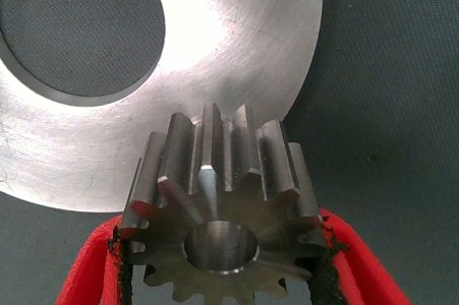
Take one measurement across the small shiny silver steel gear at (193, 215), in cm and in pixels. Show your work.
Physical size ≈ 4.0 cm
Edge pixels: (122, 236), (310, 182)
Apparent size = √((310 - 122)² + (236 - 182)²) = 196 px
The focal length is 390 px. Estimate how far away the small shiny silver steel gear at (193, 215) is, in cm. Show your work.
Depth = focal length × physical size / apparent size = 390 × 4.0 / 196 = 8.0 cm
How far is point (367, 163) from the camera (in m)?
0.139
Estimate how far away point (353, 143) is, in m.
0.135
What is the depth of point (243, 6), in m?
0.107
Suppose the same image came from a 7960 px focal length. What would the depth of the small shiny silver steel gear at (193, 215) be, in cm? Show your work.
Depth = focal length × physical size / apparent size = 7960 × 4.0 / 196 = 162.4 cm
